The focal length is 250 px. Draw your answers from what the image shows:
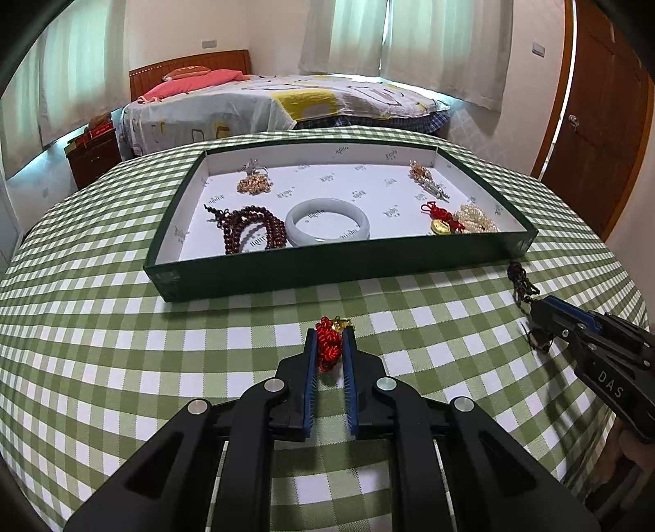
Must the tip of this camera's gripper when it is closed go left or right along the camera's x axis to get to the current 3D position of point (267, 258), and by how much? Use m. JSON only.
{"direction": "left", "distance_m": 0.036}

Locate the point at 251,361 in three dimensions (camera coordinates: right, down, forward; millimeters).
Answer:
(-43, 48, 127)

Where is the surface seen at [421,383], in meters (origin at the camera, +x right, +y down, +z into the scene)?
(0.050, 0.060, 0.123)

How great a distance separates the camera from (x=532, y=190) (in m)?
0.388

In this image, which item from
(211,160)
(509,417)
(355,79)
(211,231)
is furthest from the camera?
(355,79)

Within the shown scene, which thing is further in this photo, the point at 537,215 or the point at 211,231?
the point at 537,215

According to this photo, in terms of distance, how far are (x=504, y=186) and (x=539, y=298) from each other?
0.292 m

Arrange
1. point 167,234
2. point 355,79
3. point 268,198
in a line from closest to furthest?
point 167,234, point 268,198, point 355,79

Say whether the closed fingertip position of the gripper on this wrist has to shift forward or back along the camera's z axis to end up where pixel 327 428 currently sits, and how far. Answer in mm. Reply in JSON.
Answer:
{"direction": "back", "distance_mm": 25}

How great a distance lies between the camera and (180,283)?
0.137 meters

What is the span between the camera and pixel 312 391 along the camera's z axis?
3.24 inches

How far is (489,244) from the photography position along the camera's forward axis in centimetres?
17.6

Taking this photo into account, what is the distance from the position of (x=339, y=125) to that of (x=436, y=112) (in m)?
1.011

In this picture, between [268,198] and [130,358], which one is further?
[268,198]

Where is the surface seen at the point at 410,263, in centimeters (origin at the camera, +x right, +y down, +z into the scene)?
(5.6, -0.8, 17.1)

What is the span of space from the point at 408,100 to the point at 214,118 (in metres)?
1.013

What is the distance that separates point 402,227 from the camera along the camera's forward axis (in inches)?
8.64

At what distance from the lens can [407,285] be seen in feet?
0.569

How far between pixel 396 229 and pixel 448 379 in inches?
5.36

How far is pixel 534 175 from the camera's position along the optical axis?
1.201 m

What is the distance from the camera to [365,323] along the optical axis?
5.91 inches

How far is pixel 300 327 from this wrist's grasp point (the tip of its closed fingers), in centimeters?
2.3

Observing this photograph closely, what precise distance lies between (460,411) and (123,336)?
0.191 meters

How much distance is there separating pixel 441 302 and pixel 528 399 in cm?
9.7

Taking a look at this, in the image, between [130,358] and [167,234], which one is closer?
[130,358]

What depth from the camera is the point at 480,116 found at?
1225 millimetres

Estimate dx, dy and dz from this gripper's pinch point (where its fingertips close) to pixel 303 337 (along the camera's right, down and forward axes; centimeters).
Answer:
(-1.6, 0.2, 1.0)
